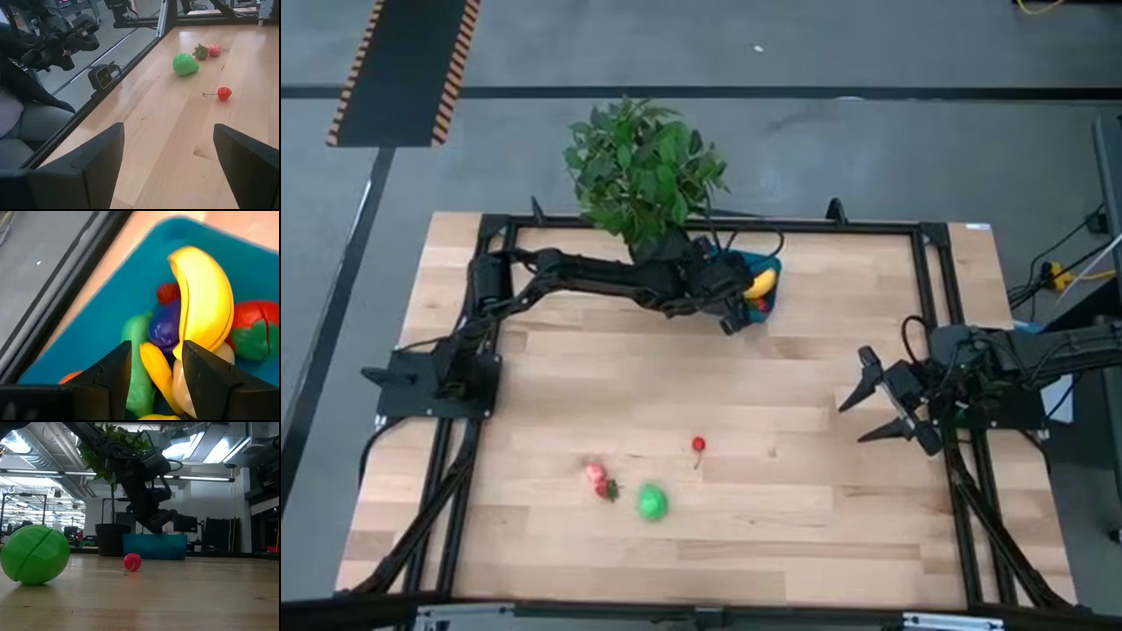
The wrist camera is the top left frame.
farther target (pixel <87, 122>, pixel <239, 57>)	pixel <239, 57>
farther target (pixel <194, 120>, pixel <115, 174>)	pixel <194, 120>
farther target (pixel <203, 160>, pixel <162, 112>)	pixel <162, 112>
depth of pixel <193, 125>	317 millimetres
